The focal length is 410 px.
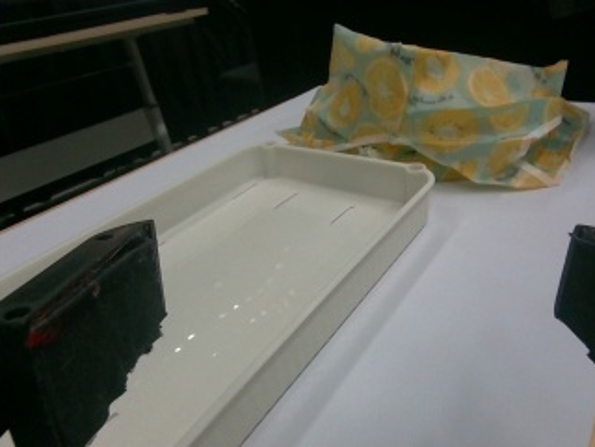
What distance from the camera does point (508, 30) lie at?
0.60 metres

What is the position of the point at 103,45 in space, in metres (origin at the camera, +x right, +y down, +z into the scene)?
(-0.852, -0.781, 1.818)

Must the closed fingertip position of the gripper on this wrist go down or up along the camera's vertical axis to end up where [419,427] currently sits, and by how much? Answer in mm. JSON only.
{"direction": "down", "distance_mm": 87}

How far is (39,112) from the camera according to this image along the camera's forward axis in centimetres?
174.0

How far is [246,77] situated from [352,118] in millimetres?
1966

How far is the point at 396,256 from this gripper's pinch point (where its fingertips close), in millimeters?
182

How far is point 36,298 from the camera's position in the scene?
0.06 meters

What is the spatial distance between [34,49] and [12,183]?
0.67 metres

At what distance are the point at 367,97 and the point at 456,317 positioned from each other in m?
0.22

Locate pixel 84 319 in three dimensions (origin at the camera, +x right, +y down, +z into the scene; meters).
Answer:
(-0.035, 0.016, 0.068)

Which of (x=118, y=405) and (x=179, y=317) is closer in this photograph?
(x=118, y=405)

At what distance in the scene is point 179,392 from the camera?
0.22m

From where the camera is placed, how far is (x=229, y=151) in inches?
20.51

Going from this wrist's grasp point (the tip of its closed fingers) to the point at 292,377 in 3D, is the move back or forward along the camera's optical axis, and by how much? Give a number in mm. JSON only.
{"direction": "forward", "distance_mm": 101}

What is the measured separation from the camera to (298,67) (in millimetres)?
1060

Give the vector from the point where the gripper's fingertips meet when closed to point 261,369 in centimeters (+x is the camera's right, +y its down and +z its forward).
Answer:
(-3.3, 6.0, 7.4)

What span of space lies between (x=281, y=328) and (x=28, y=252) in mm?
271

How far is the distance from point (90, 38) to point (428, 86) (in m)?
1.31

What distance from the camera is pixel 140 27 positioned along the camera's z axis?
4.619 feet

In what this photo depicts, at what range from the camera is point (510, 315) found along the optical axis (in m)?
0.23

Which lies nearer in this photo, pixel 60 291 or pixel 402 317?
pixel 60 291

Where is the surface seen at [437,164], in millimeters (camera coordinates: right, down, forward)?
(129, -54, 365)

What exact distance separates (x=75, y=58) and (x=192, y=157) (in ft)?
5.25

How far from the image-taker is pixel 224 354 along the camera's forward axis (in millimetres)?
240

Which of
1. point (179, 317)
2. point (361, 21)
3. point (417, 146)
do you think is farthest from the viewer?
point (361, 21)

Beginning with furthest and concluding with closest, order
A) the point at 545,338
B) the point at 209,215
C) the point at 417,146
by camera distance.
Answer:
the point at 209,215 → the point at 417,146 → the point at 545,338
